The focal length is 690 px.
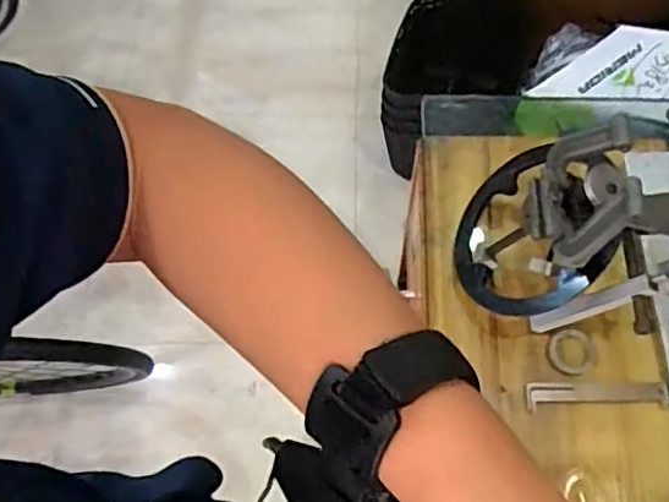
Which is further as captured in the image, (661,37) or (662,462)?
(661,37)

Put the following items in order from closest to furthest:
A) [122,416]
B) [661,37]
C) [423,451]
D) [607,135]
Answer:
[423,451] < [607,135] < [661,37] < [122,416]

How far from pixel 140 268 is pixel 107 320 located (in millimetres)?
154

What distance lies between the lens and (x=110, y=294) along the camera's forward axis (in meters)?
1.531

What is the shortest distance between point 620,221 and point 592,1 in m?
1.228

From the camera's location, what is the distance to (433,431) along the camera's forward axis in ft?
0.746

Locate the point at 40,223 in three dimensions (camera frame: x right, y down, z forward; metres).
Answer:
(-0.120, -0.011, 0.289)

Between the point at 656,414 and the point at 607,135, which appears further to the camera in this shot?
the point at 656,414

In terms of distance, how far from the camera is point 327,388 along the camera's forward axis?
25.0 cm

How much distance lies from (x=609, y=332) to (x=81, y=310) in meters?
1.202

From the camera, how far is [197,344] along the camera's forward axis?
4.949 ft

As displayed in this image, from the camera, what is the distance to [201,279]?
0.310 meters

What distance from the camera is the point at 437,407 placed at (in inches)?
9.03

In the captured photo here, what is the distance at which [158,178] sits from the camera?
1.010ft

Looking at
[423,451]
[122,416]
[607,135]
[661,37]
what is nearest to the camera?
[423,451]

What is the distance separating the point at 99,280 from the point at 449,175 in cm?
98.2

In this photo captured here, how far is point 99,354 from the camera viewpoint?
101.5 cm

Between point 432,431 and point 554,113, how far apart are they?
2.257 ft

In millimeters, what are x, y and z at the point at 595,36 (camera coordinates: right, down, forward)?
(507, -418, 1336)

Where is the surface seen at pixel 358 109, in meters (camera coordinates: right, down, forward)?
(0.067, -0.386, 1.899)

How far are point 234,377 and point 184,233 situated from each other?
1.202 metres

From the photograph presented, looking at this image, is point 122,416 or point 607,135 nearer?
point 607,135

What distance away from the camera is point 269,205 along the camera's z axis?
310 millimetres
